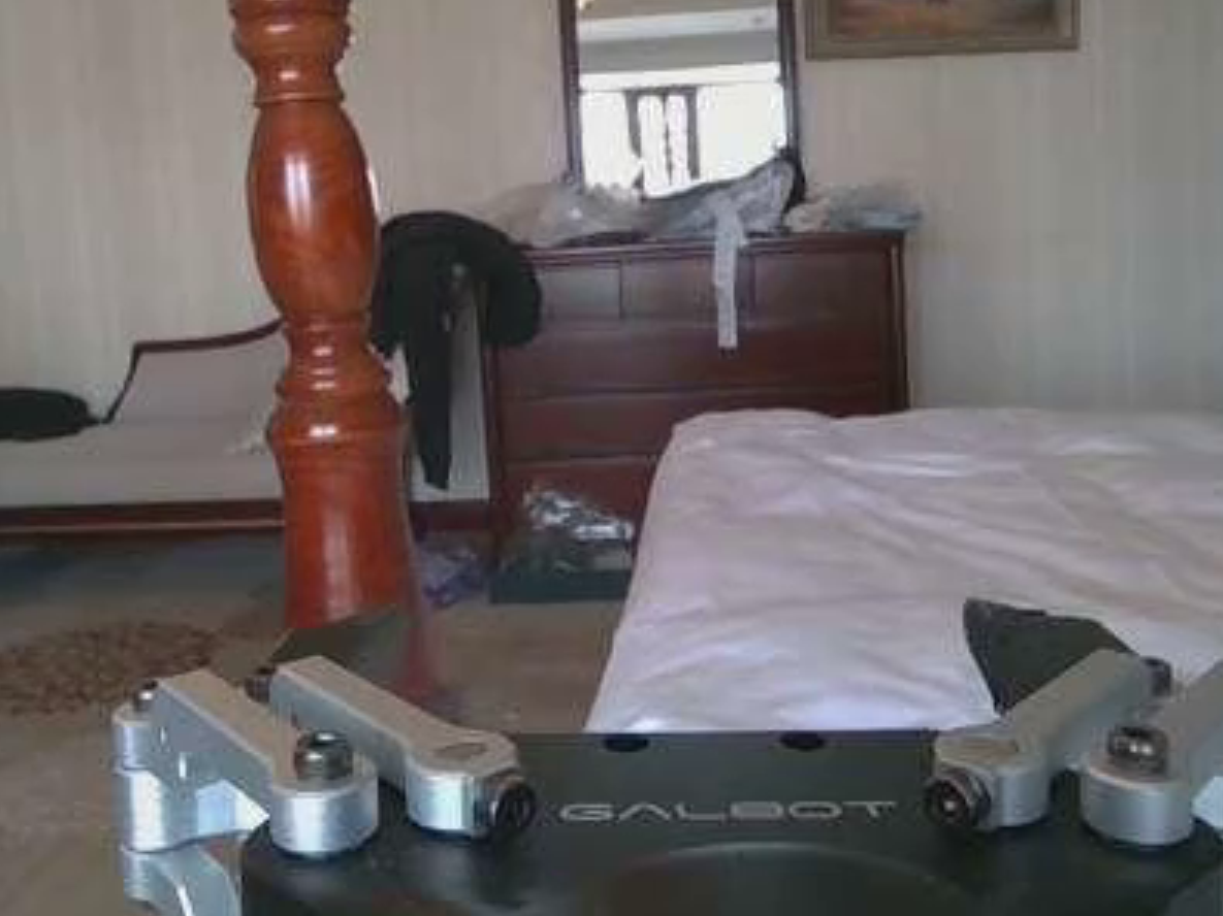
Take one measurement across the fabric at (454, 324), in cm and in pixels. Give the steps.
Actual span ~ 70.6 cm
Opposite edges: (434, 483), (468, 216)
Span in the image = sqrt((468 - 434)**2 + (483 - 216)**2) = 269 px
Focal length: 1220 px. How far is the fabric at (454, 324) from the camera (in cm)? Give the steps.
Distance from the camera = focal length * actual span / span in the image = 1220 * 70.6 / 269 = 320.2 cm
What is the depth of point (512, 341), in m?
3.308
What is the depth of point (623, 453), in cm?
336.9
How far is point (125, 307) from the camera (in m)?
3.928
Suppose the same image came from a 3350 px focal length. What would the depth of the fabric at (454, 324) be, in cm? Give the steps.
Distance from the camera = focal length * actual span / span in the image = 3350 * 70.6 / 269 = 879.2 cm
